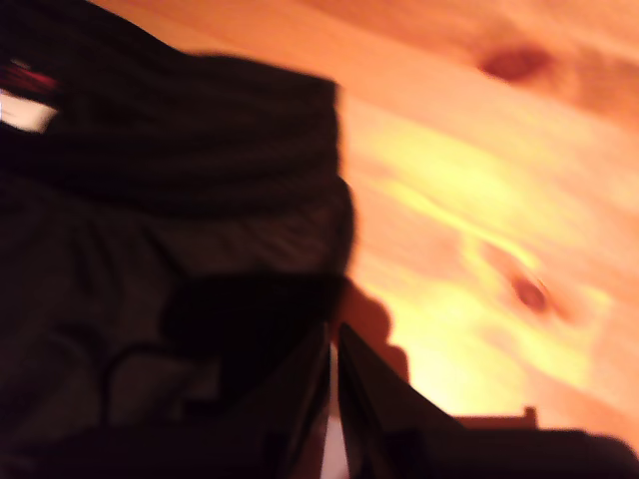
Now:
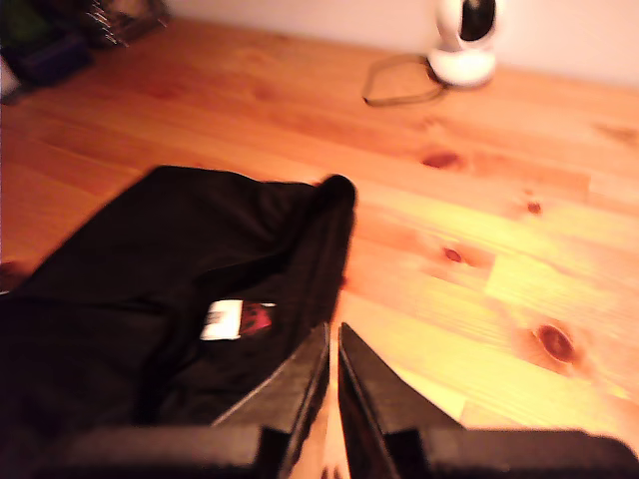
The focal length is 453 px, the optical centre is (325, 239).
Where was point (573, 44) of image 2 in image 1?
out of view
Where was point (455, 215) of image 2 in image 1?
[537, 198]
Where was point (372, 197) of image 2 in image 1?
[382, 145]
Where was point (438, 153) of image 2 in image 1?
[514, 47]
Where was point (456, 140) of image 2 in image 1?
[547, 18]
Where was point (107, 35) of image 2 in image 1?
out of view
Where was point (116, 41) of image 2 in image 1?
out of view
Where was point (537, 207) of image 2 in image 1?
out of view
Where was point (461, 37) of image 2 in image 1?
out of view
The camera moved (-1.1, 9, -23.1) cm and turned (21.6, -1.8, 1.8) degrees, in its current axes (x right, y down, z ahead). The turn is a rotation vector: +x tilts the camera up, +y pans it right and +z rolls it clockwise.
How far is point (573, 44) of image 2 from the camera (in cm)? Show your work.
In image 1: out of view, so can't triangulate
Depth by eye ~ 58.4 cm
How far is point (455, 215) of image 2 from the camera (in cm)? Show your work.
In image 1: (537, 198)
Lens distortion: small
Corrected for the turn = (537, 198) rotated by (-21.6, 1.8, -1.8) degrees = (564, 366)
Disparity in y = 366 - 215 = 151 px
Pixels from centre = 366 - 239 = 127 px
Depth = (focal length * move down - pixels from centre * move ahead) / disparity = (453 * 9 - 127 * (-23.1)) / 151 = (4077 - (-2933.7)) / 151 = 7010.7 / 151 = 46.4 cm
